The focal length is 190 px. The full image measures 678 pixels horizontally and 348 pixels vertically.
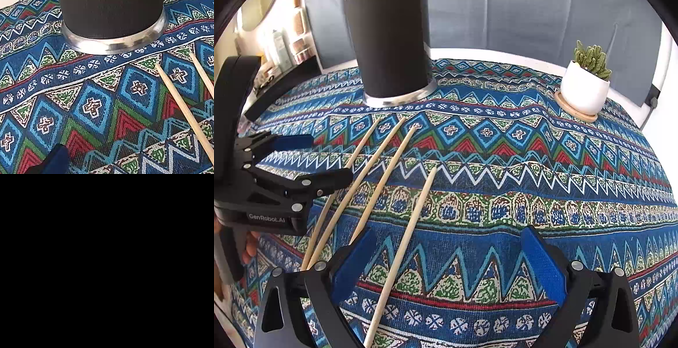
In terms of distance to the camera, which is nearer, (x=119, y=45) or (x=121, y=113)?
(x=121, y=113)

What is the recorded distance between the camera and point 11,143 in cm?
13.2

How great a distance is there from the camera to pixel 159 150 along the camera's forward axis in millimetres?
112

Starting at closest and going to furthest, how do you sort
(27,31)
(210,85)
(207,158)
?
(207,158) < (210,85) < (27,31)

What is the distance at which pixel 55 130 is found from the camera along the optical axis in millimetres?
132

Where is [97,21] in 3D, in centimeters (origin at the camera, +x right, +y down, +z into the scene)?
(-0.9, -5.4, 15.7)

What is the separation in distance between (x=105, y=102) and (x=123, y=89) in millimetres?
17

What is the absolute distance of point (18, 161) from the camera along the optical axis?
12.1 cm

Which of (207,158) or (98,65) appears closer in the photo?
(207,158)

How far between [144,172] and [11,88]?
0.137m

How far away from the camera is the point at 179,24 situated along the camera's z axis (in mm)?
184

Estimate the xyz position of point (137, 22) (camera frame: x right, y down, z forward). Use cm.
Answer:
(2.5, -5.7, 16.1)

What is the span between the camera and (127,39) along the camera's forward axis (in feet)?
0.554

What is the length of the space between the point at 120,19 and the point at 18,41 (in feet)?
0.428

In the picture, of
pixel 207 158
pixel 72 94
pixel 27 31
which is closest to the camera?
pixel 207 158

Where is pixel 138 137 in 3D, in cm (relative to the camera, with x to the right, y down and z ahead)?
(1.9, 3.3, 11.9)

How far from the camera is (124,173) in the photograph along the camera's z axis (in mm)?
107

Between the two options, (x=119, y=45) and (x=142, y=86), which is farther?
(x=119, y=45)

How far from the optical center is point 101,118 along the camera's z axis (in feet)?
0.437

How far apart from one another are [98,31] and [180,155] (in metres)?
0.119

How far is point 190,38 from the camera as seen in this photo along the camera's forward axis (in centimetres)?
16.9

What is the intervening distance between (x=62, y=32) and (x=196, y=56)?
0.139m

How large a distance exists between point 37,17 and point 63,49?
0.317 feet
